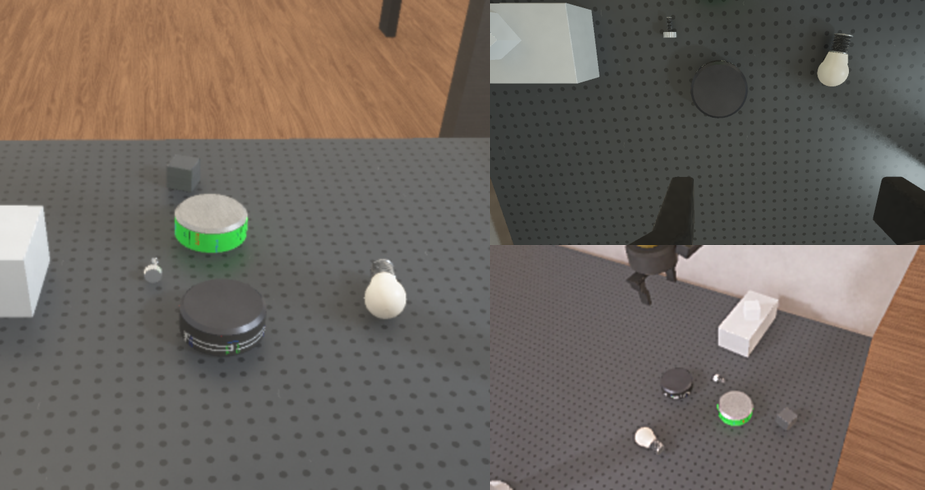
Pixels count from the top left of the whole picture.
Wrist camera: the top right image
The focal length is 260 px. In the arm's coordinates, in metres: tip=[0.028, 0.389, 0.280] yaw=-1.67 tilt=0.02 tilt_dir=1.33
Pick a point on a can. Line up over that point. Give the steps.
Can: at (719, 89)
Spot straight below the gripper: (730, 84)
Gap right in the picture ≈ -0.016 m
Gap up in the picture ≈ -0.009 m
Picture right, in the arm's axes = (cos(yaw), sin(yaw)) = (cos(-1.67), sin(-1.67)) = (-0.099, -0.995)
Picture up, in the arm's axes = (-sin(yaw), cos(yaw)) = (0.995, -0.099)
Move = gap right * picture right + gap up * picture up = -0.016 * (-0.099, -0.995) + (-0.009) * (0.995, -0.099) = (-0.007, 0.017) m
Target = tip + move = (0.028, 0.389) + (-0.007, 0.017) = (0.021, 0.406) m
Length of the move = sqrt((-0.007)^2 + 0.017^2) = 0.018 m
Lined up already (within 0.02 m)? 0.018 < 0.02, so yes
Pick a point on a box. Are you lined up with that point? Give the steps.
Box: at (547, 44)
Spot straight below the gripper: (730, 84)
Gap right in the picture ≈ -0.236 m
Gap up in the picture ≈ 0.053 m
Picture right, in the arm's axes = (cos(yaw), sin(yaw)) = (cos(-1.67), sin(-1.67)) = (-0.099, -0.995)
Picture up, in the arm's axes = (-sin(yaw), cos(yaw)) = (0.995, -0.099)
Move = gap right * picture right + gap up * picture up = -0.236 * (-0.099, -0.995) + 0.053 * (0.995, -0.099) = (0.076, 0.230) m
Target = tip + move = (0.028, 0.389) + (0.076, 0.230) = (0.104, 0.619) m
Length of the move = sqrt(0.076^2 + 0.230^2) = 0.242 m
Lined up (within 0.02 m)? 0.242 >= 0.02, so no
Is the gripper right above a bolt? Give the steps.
Bolt: at (669, 29)
Spot straight below the gripper: (730, 84)
Gap right in the picture ≈ -0.090 m
Gap up in the picture ≈ 0.074 m
Picture right, in the arm's axes = (cos(yaw), sin(yaw)) = (cos(-1.67), sin(-1.67)) = (-0.099, -0.995)
Picture up, in the arm's axes = (-sin(yaw), cos(yaw)) = (0.995, -0.099)
Move = gap right * picture right + gap up * picture up = -0.090 * (-0.099, -0.995) + 0.074 * (0.995, -0.099) = (0.083, 0.082) m
Target = tip + move = (0.028, 0.389) + (0.083, 0.082) = (0.111, 0.471) m
Length of the move = sqrt(0.083^2 + 0.082^2) = 0.117 m
Lined up (within 0.02 m)? 0.117 >= 0.02, so no
